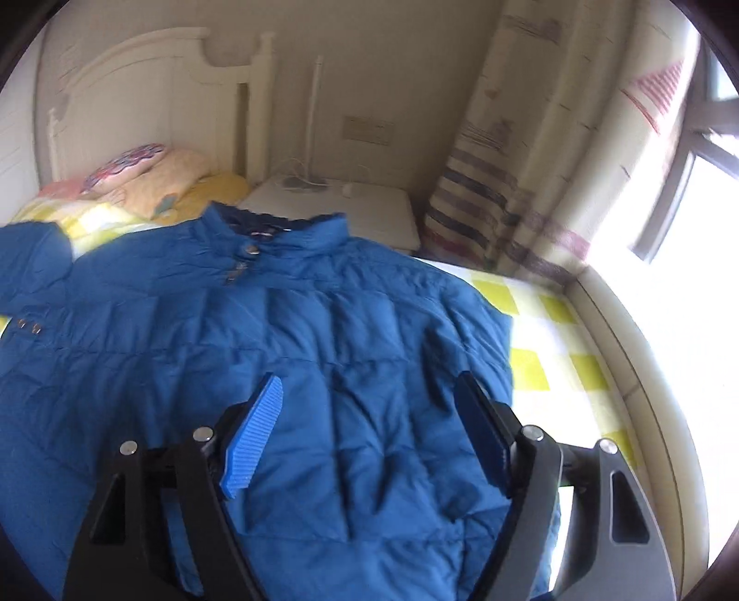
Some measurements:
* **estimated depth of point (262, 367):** 16.9 cm.
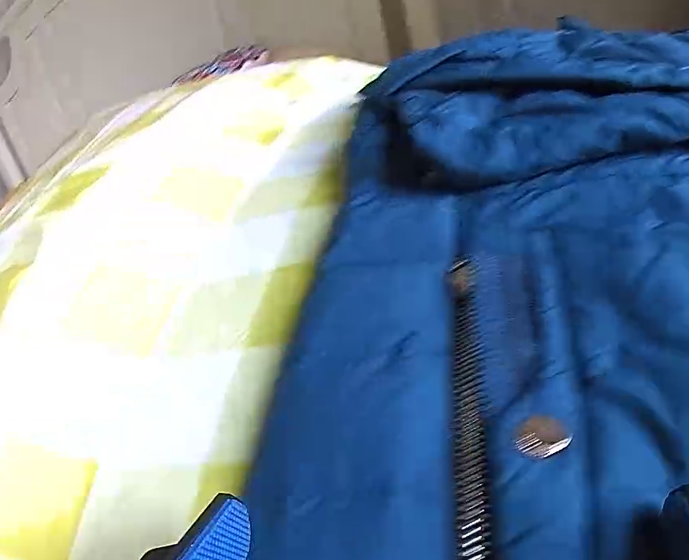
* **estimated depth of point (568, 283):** 15.8 cm.
